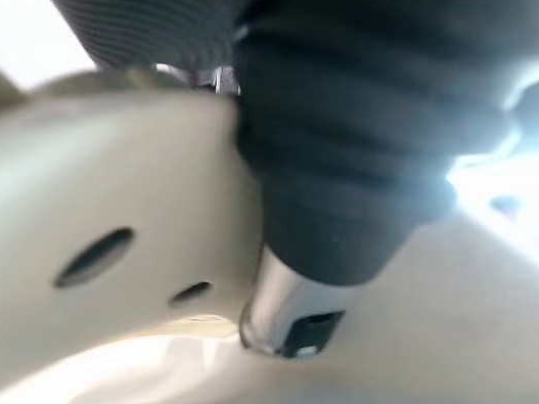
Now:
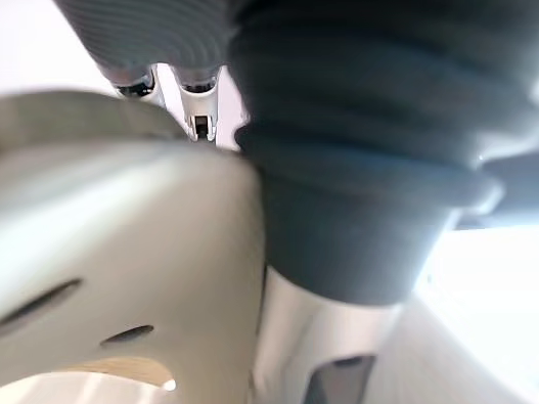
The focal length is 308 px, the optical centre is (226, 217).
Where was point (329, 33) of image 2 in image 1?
on the gripper
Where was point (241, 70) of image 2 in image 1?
on the gripper
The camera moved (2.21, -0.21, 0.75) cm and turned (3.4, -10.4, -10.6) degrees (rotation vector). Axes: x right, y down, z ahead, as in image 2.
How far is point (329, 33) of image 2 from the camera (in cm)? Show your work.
Match in image 1: it moves with the camera, so can't triangulate
Estimated depth ≈ 3.8 cm
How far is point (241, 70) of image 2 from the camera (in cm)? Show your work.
Match in image 1: it moves with the camera, so can't triangulate
Estimated depth ≈ 4.8 cm
